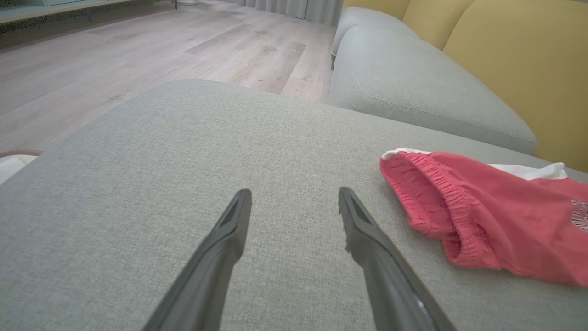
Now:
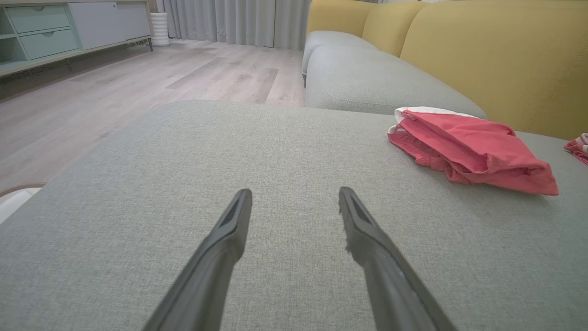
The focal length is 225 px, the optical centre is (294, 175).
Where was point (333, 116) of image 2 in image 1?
[365, 127]
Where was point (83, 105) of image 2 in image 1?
[97, 62]
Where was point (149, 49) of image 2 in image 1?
[174, 7]
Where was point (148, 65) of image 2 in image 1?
[170, 24]
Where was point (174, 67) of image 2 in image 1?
[196, 29]
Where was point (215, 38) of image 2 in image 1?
[244, 2]
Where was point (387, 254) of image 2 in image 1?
on the gripper
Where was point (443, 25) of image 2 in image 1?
[503, 22]
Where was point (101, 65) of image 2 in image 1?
[122, 18]
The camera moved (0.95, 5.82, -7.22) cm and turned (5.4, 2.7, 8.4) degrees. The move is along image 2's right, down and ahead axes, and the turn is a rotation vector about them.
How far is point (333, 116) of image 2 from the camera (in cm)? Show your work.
In image 1: (365, 127)
Lens distortion: small
Without the rotation = (365, 127) rotated by (-5.4, -2.7, -8.4) degrees = (346, 140)
Disparity in y = 140 - 116 = 24 px
Pixels from centre = 140 - 175 = -35 px
Depth = (focal length * move down - pixels from centre * move ahead) / disparity = (225 * 5.82 - (-35) * (-7.22)) / 24 = (1309.5 - 252.7) / 24 = 1056.8 / 24 = 44.0 cm
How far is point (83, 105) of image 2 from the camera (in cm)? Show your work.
In image 1: (97, 62)
Lens distortion: too large to triangulate
Depth by eye: about 127.8 cm
